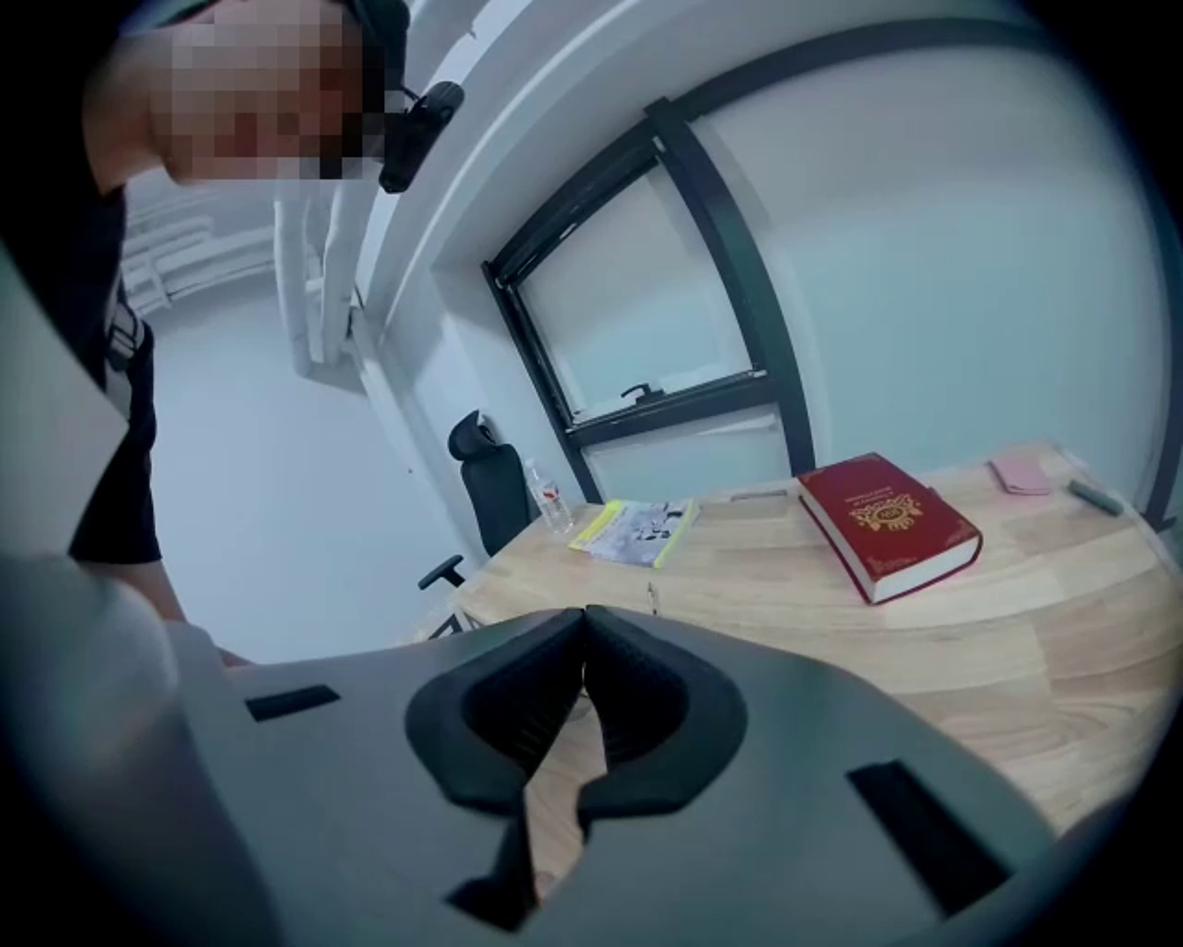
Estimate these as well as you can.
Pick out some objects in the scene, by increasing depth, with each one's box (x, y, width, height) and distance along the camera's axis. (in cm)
- magazine: [569, 499, 130, 69], 58.8 cm
- clear plastic bottle: [525, 457, 48, 78], 74.0 cm
- black office chair: [418, 411, 120, 179], 113.8 cm

